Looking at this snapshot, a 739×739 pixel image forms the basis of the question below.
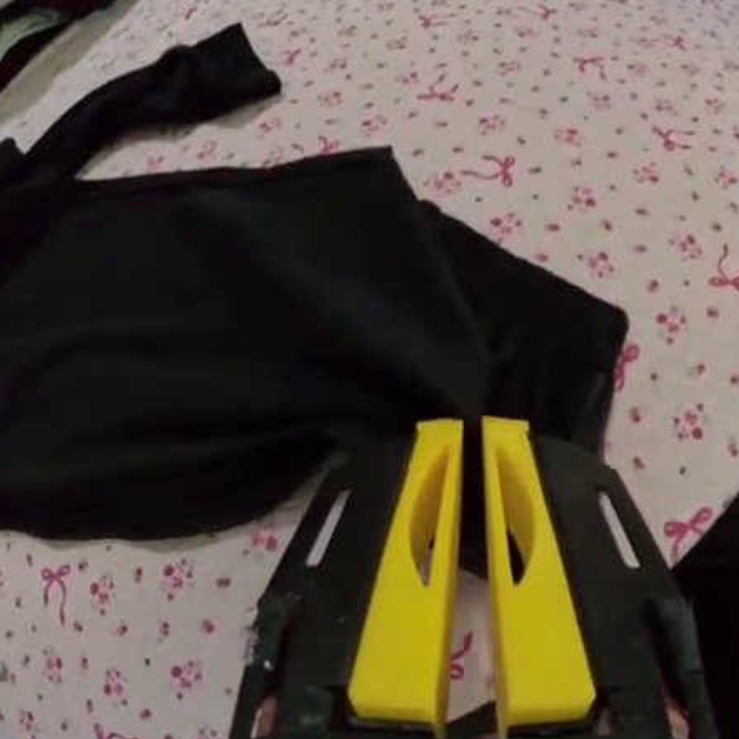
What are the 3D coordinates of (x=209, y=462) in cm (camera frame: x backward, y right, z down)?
(-20.2, -7.2, 3.9)

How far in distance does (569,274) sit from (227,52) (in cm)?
30.8

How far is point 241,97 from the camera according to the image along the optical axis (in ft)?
0.982

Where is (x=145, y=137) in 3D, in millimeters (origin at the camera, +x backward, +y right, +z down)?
(-324, -177, -178)

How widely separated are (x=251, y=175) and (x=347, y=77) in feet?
0.372

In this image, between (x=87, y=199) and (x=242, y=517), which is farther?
(x=87, y=199)

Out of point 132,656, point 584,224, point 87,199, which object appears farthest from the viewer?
point 87,199

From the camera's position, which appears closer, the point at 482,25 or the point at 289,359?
the point at 289,359

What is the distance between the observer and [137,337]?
0.235m

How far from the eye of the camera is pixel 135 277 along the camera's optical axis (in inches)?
10.11

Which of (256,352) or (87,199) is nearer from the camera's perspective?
(256,352)

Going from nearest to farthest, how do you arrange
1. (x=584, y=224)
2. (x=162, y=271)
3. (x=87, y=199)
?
(x=584, y=224) < (x=162, y=271) < (x=87, y=199)

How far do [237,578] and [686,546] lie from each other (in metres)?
0.193

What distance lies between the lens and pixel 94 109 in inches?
12.32

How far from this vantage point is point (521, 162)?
0.790 ft

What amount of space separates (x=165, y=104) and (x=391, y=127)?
0.557ft

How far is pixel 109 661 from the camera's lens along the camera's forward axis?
0.185 m

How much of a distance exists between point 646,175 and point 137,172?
0.333 meters

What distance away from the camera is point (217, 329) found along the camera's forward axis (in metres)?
0.229

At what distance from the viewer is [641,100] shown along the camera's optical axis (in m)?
0.248

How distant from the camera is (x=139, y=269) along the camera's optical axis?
0.259 metres

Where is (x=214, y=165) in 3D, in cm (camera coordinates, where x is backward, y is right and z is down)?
(-28.9, -10.4, -13.2)

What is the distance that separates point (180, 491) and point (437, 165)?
21.3cm
